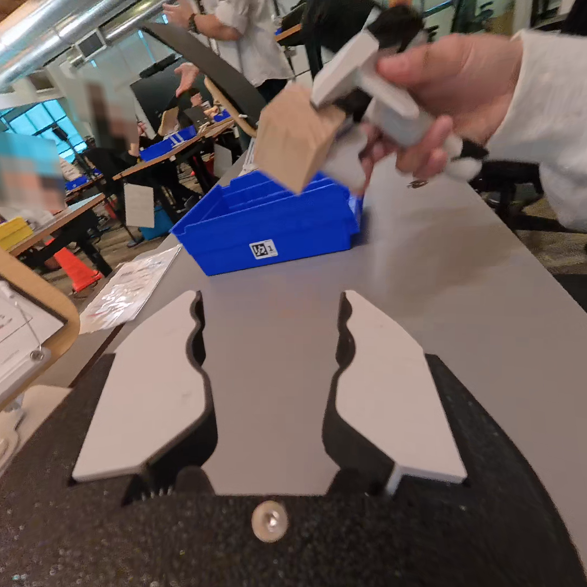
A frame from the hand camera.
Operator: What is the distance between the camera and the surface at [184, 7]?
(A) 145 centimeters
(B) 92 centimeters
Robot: A
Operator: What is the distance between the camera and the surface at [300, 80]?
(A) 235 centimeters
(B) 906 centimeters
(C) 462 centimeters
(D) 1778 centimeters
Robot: C
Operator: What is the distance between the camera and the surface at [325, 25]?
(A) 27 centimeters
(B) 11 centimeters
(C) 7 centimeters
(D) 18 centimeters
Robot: A
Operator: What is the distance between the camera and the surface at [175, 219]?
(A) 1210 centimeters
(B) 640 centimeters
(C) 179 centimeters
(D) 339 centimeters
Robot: D
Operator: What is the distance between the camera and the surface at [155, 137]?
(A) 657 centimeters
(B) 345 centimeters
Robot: B
